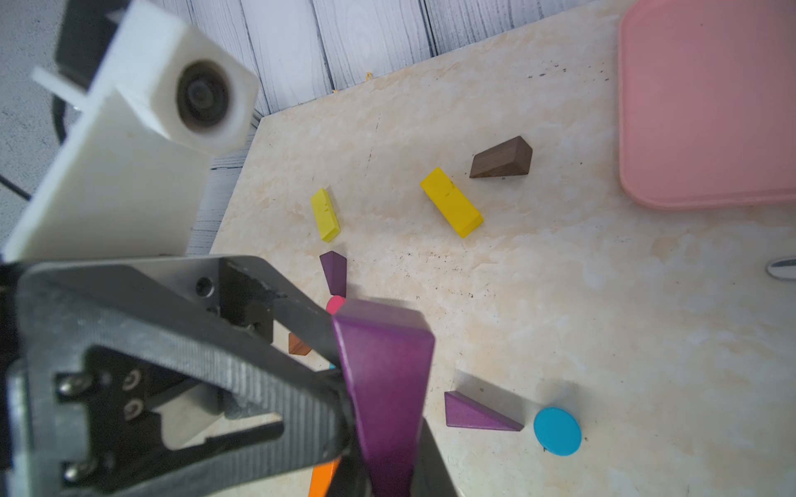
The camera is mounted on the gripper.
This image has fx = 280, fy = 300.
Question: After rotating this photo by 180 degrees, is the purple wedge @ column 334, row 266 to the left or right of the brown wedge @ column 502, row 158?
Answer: right

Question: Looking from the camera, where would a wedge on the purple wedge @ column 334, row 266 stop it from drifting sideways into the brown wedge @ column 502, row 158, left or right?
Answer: right

